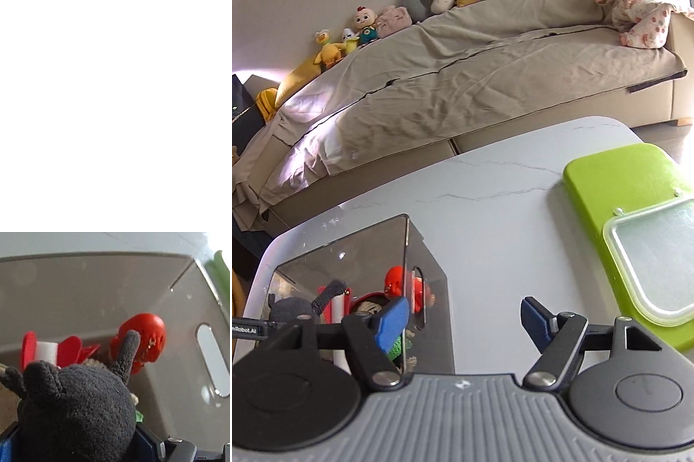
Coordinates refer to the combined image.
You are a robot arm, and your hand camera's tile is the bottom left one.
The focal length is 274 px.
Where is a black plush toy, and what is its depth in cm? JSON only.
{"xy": [76, 420], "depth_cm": 11.1}
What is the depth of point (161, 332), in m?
0.27
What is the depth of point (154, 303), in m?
0.32
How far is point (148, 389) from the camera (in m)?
0.34
